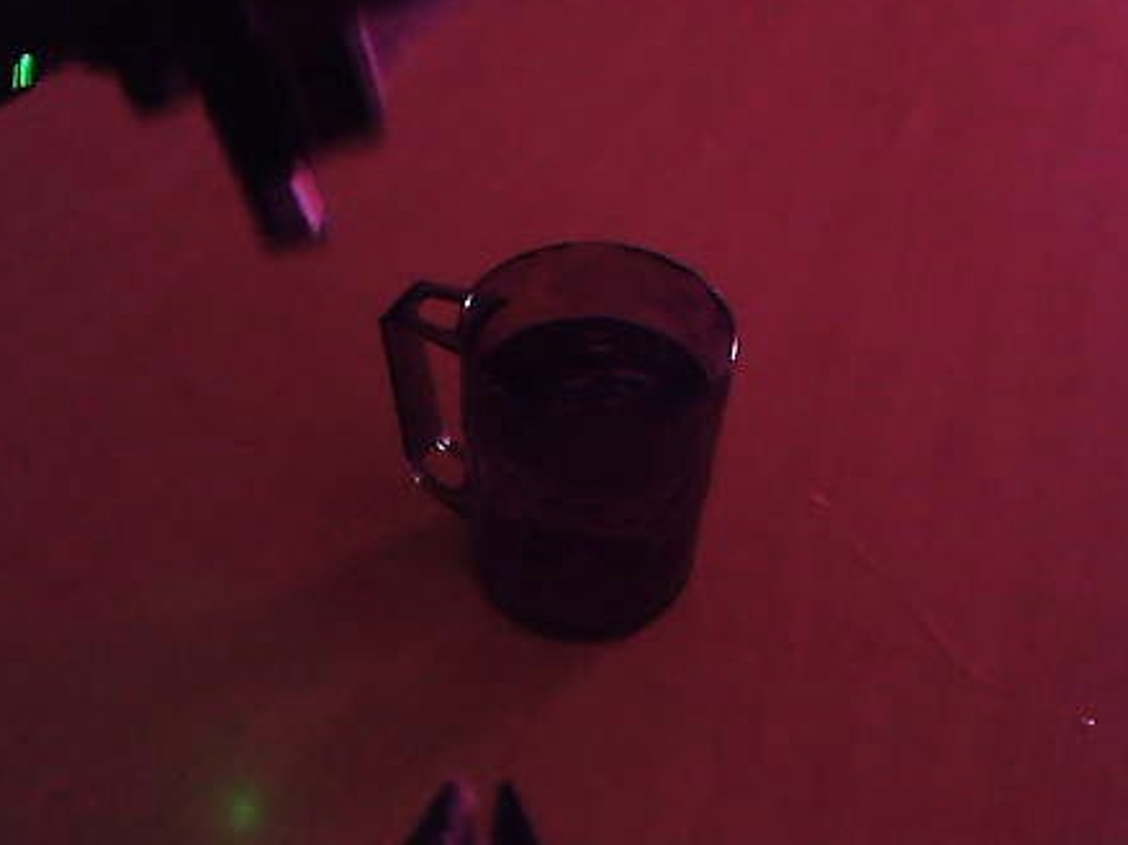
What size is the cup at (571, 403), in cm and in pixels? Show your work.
True span ≈ 12.1 cm
Opposite edges: (543, 247), (615, 636)
Span in pixels = √((615 - 543)² + (636 - 247)²) = 396 px
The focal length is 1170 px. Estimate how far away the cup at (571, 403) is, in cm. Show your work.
Depth = focal length · true span / span in pixels = 1170 · 12.1 / 396 = 35.8 cm
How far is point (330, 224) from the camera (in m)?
0.52
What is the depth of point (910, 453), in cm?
42.4
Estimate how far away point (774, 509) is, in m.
0.40
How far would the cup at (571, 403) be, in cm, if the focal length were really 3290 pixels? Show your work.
Depth = focal length · true span / span in pixels = 3290 · 12.1 / 396 = 100.5 cm
